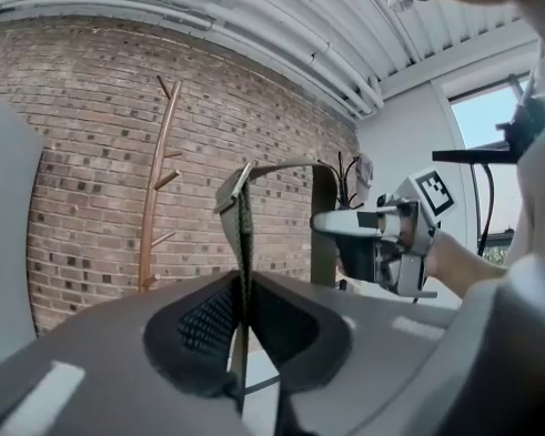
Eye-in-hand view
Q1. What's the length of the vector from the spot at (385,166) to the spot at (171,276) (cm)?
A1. approximately 217.6 centimeters

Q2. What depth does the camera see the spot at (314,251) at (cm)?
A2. approximately 23.0 centimeters

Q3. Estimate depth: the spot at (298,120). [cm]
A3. approximately 125.7 centimeters

